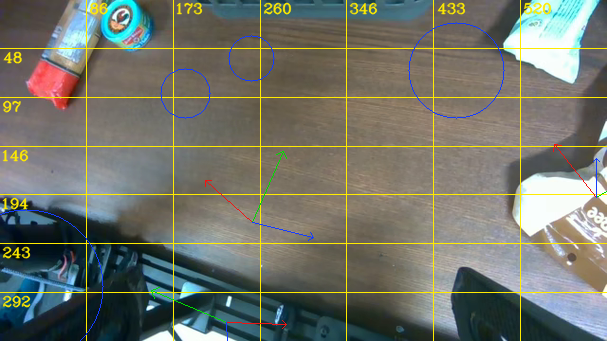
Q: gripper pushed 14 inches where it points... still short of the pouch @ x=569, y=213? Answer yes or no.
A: No
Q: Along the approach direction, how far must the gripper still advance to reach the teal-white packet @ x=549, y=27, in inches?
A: Roughly 10.2 inches
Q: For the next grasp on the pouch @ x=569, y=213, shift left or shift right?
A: Right
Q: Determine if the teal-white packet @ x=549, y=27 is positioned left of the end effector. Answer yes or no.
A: No
